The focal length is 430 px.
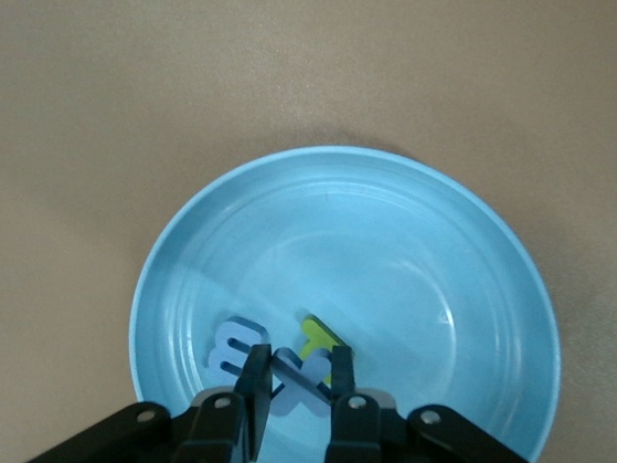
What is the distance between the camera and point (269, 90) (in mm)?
210

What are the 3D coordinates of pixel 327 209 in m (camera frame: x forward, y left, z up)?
(0.207, -0.009, 0.011)

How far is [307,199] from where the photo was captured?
0.673ft

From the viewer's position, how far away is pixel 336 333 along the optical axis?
21.7 cm

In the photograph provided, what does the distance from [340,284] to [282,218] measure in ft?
0.14

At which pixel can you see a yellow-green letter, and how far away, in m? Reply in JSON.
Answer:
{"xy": [325, 334], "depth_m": 0.210}

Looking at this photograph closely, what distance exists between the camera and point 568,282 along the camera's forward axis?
0.20m

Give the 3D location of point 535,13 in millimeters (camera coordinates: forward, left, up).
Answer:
(186, -103, 98)

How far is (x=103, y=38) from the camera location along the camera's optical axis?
22.0cm

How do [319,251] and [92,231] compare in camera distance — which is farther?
[92,231]

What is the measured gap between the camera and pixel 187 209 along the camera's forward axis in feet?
0.65

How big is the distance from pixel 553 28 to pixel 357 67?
90mm

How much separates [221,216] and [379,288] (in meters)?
0.09

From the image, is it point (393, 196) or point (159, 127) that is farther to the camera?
point (159, 127)

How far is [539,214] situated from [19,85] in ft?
0.90

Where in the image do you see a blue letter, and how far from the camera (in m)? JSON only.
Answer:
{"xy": [233, 349], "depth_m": 0.222}

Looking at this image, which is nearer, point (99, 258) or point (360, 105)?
point (360, 105)

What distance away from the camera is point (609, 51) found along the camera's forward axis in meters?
0.18

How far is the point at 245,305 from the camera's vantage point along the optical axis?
22.3 cm
